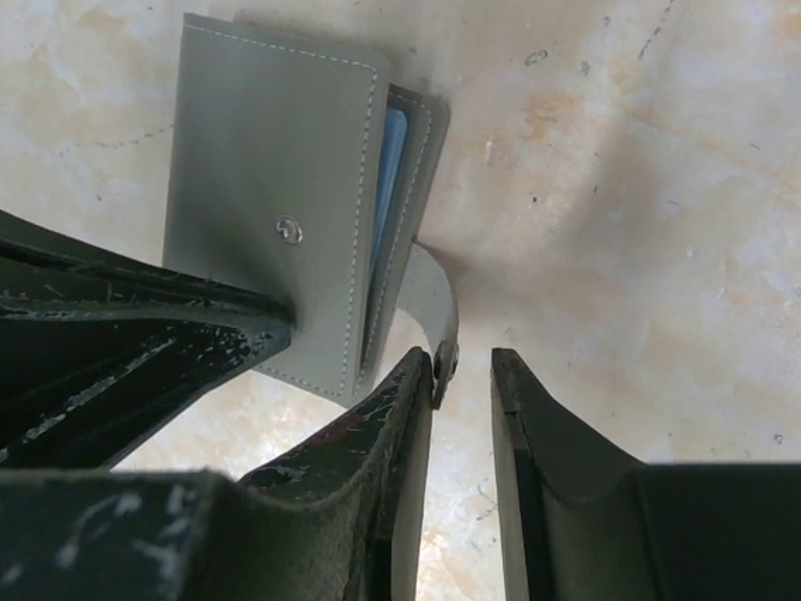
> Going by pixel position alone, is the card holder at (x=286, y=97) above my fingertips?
Yes.
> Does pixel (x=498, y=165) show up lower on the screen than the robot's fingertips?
No.
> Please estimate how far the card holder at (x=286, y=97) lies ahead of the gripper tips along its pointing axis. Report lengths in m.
0.06 m.
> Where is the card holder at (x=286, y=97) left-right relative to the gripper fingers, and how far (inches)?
Left by 2 in.
